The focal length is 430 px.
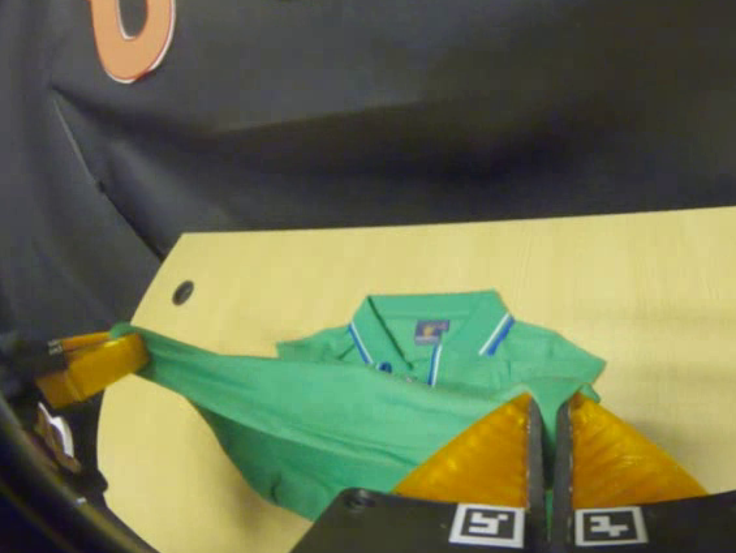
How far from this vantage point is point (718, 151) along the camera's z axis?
28.8cm

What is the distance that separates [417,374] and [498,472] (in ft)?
1.004

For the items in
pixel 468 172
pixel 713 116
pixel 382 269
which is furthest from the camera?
pixel 382 269

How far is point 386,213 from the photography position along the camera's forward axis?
23.74 inches

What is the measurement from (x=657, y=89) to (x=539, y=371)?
312 millimetres

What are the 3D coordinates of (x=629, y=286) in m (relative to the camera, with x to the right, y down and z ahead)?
(0.250, 0.017, 0.350)

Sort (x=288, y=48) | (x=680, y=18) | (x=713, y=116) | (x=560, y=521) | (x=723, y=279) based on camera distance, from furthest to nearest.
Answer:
(x=288, y=48), (x=723, y=279), (x=713, y=116), (x=680, y=18), (x=560, y=521)

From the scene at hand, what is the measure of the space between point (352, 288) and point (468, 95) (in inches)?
11.26

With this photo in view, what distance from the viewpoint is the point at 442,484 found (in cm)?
9.0

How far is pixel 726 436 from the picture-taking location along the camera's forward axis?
21.5 cm

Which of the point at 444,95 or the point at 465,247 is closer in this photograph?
the point at 444,95

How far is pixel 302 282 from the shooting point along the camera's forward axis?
1.874 ft

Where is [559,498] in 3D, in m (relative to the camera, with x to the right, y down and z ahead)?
(0.035, 0.059, 0.076)

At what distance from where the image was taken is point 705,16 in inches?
7.16

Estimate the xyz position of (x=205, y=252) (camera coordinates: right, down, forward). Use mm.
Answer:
(-320, -36, 759)

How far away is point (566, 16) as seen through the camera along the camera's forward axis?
0.815ft

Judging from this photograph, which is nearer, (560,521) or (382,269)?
(560,521)

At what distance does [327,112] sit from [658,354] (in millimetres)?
457

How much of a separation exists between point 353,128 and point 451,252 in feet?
0.672

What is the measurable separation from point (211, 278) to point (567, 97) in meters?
0.614

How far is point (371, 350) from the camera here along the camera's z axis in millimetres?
433

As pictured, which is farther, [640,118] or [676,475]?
[640,118]

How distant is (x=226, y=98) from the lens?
1.689 ft
